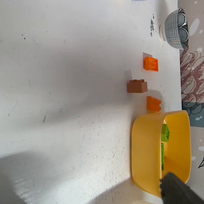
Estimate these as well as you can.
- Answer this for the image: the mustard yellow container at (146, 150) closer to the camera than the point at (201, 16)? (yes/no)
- yes
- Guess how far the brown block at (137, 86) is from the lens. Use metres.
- It's about 0.425 m away.
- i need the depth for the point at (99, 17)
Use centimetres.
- The depth is 34.3 cm.
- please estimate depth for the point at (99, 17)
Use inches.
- That's 13.6 in.
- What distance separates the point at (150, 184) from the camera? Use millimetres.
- Maybe 427 mm.
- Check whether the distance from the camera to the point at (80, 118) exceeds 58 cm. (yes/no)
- no
